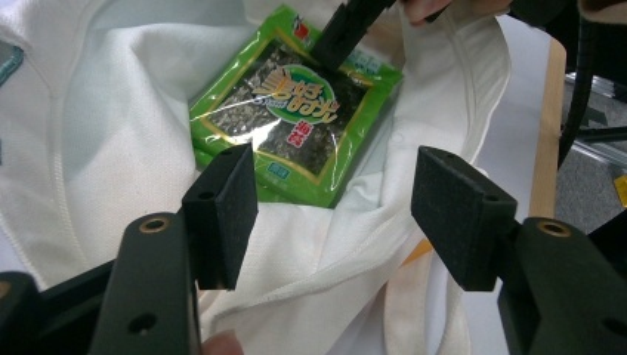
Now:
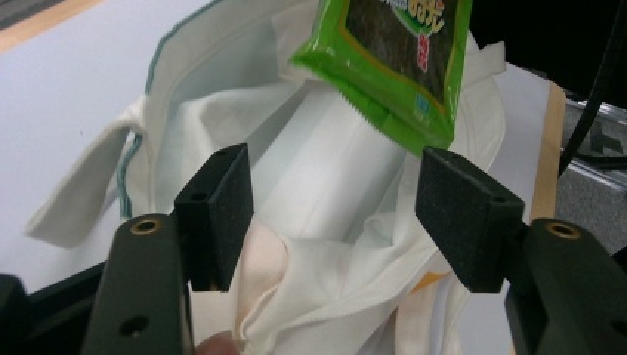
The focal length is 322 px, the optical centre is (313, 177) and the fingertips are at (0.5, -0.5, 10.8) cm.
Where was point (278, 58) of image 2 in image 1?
[245, 2]
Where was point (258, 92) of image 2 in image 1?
[216, 30]
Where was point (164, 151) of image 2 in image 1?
[80, 88]
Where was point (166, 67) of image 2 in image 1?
out of view
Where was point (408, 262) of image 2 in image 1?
[399, 224]
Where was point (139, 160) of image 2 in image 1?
[30, 90]
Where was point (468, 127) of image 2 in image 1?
[465, 73]
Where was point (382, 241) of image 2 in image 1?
[368, 204]
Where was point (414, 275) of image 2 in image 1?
[406, 239]
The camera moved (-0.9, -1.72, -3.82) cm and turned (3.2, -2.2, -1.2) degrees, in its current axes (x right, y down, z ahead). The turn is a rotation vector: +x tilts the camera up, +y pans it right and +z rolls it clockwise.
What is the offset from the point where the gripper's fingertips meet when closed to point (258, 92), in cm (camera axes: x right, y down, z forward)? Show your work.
In image 1: (216, 30)
Lens distortion: small
Without the rotation = (216, 30) rotated by (-3.2, 2.2, 1.2) degrees = (234, 51)
Parallax in y = 51 − 92 = -41 px
Pixels from centre = 51 − 177 = -126 px
Depth = (focal length × move down − pixels from centre × move ahead) ÷ parallax = (322 × (-1.72) − (-126) × (-3.82)) ÷ (-41) = (-553.84 − 481.32) ÷ (-41) = -1035.16 ÷ (-41) = 25.2 cm
Right of the camera = (x − centre x) × depth ÷ focal length = (258 − 313) × 25.2 ÷ 322 = -4.3 cm
Down from the camera = (y − centre y) × depth ÷ focal length = (92 − 177) × 25.2 ÷ 322 = -6.7 cm
From the fingertips = (right, down, depth) − fingertips = (-4.3, -6.7, 25.2) − (0.5, -0.5, 10.8) = (-4.8, -6.2, 14.4) cm
Between the fingers? no
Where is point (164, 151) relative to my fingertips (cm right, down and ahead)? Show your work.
In image 1: (80, 88)
Lens distortion: small
Without the rotation = (80, 88) rotated by (-3.2, 2.2, 1.2) degrees = (103, 105)
Parallax in x = 103 − 164 = -61 px
Pixels from centre = 103 − 313 = -210 px
Depth = (focal length × move right − pixels from centre × move ahead) ÷ parallax = (322 × (-0.9) − (-210) × (-3.82)) ÷ (-61) = (-289.8 − 802.2) ÷ (-61) = -1092 ÷ (-61) = 17.9 cm
Right of the camera = (x − centre x) × depth ÷ focal length = (164 − 313) × 17.9 ÷ 322 = -8.3 cm
Down from the camera = (y − centre y) × depth ÷ focal length = (151 − 177) × 17.9 ÷ 322 = -1.4 cm
From the fingertips = (right, down, depth) − fingertips = (-8.3, -1.4, 17.9) − (0.5, -0.5, 10.8) = (-8.8, -0.9, 7.1) cm
Between the fingers? no
